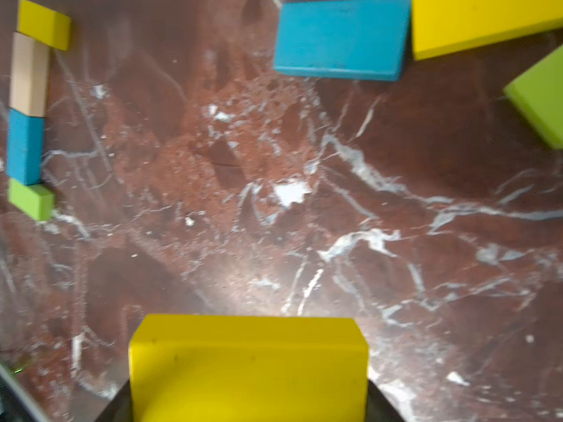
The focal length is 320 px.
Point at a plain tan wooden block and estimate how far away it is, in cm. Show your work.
Location: (28, 51)
Endpoints: (11, 73), (48, 76)
Apparent span = √((48 − 11)² + (76 − 73)²) = 37 px
True span ≈ 3.3 cm
Distance = focal length × true span ÷ apparent span = 320 × 3.3 ÷ 37 = 28.5 cm
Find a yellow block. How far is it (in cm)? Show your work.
Location: (239, 383)
Endpoints: (130, 381), (366, 387)
Apparent span = √((366 − 130)² + (387 − 381)²) = 236 px
True span ≈ 6.0 cm
Distance = focal length × true span ÷ apparent span = 320 × 6.0 ÷ 236 = 8.1 cm
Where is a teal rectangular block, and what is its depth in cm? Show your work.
Location: (338, 39)
Endpoints: (277, 34), (406, 38)
Apparent span = √((406 − 277)² + (38 − 34)²) = 129 px
True span ≈ 6.0 cm
Distance = focal length × true span ÷ apparent span = 320 × 6.0 ÷ 129 = 14.9 cm
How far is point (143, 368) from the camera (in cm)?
8.2
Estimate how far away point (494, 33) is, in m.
0.123
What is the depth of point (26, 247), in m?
0.338
